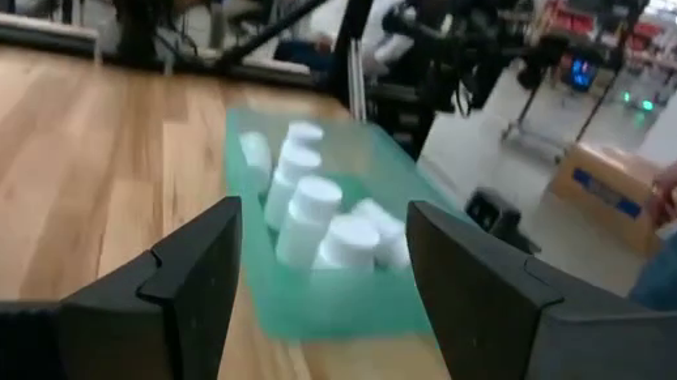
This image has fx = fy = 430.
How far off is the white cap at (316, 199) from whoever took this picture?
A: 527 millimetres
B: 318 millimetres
B
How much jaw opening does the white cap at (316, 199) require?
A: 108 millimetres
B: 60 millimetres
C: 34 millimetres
C
